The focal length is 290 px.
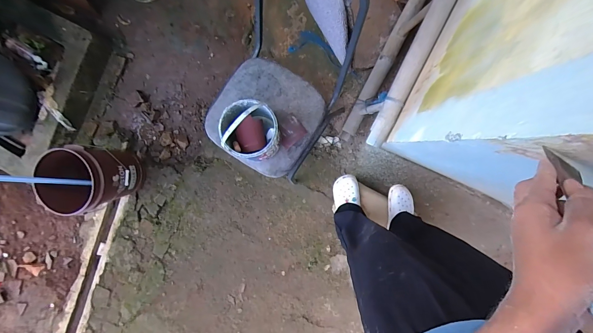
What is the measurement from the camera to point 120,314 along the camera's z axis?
1714 millimetres

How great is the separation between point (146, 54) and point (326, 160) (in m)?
1.131

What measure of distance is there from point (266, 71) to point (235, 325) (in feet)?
4.586

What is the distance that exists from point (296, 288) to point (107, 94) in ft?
4.896

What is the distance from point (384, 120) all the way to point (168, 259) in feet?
4.587

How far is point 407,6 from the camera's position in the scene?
131.2cm

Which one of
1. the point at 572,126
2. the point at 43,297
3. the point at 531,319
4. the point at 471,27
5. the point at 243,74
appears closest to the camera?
the point at 531,319

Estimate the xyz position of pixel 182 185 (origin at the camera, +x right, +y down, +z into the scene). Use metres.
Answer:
(-0.636, 0.109, 1.604)

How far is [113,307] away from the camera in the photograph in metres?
1.696

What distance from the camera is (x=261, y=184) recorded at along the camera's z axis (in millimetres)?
1535

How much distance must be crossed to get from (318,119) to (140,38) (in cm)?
117.2

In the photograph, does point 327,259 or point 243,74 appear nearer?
point 243,74

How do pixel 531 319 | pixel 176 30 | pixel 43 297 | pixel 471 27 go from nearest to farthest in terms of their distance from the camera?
pixel 531 319 → pixel 471 27 → pixel 176 30 → pixel 43 297

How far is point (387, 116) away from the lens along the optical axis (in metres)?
0.989

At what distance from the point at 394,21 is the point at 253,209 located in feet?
3.844

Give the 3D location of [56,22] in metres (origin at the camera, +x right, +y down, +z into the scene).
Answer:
(-1.192, -0.716, 1.426)

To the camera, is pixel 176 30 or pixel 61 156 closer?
pixel 61 156

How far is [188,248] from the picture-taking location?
1.612 m

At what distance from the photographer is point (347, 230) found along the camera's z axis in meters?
1.062

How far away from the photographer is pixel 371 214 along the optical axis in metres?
1.301

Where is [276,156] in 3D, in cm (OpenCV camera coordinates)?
(-7.6, -3.9, 109.0)

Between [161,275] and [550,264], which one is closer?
[550,264]

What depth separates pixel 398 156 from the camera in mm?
1444
